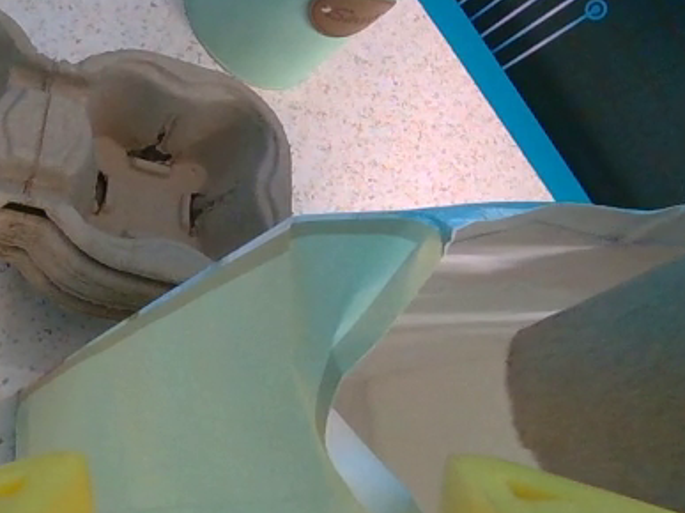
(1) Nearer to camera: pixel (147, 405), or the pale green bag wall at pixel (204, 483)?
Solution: pale green bag wall at pixel (204, 483)
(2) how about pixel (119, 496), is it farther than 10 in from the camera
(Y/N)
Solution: N
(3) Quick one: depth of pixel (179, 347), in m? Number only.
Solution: 0.168
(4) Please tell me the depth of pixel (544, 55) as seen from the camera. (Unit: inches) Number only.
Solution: 25.3
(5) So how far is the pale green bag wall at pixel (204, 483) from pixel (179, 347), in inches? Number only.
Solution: 1.3
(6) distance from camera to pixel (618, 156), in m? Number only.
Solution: 0.655
